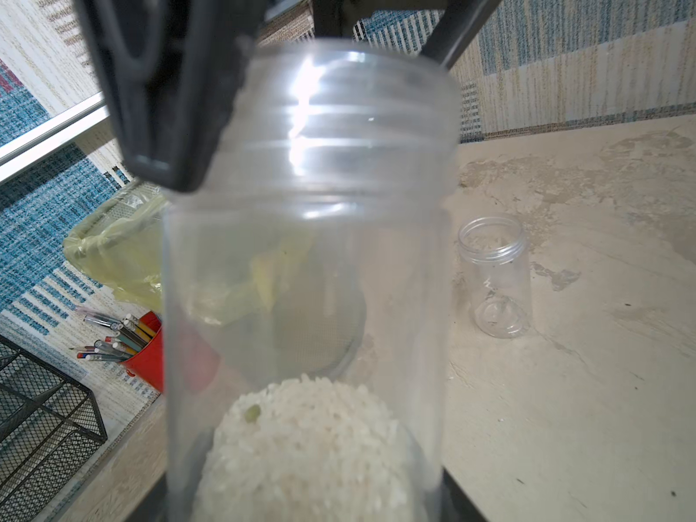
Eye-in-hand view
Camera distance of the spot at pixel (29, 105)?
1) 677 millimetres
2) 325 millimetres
2) 325 millimetres
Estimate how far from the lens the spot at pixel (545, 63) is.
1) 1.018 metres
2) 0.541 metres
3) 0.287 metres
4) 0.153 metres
2) 0.541 metres
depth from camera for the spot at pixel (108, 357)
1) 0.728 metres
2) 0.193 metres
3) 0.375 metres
3) 0.375 metres
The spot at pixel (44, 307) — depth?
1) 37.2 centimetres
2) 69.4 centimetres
1) 37.2 centimetres
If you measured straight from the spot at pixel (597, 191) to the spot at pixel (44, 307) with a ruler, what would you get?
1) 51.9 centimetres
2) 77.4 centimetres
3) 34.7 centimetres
2) 77.4 centimetres
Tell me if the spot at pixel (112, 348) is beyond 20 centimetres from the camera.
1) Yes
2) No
1) Yes
